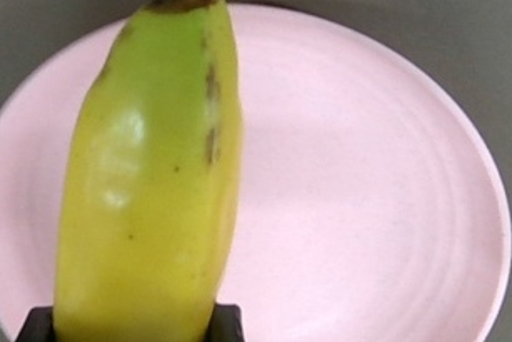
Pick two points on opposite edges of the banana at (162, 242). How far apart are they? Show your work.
Physical size ≈ 3.8 cm
Edge pixels: (59, 232), (229, 249)
Size in the image = sqrt((229 - 59)^2 + (249 - 232)^2) = 171 px
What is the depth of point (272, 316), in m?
0.27
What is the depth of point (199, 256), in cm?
13.5
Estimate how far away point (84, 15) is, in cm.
23.3
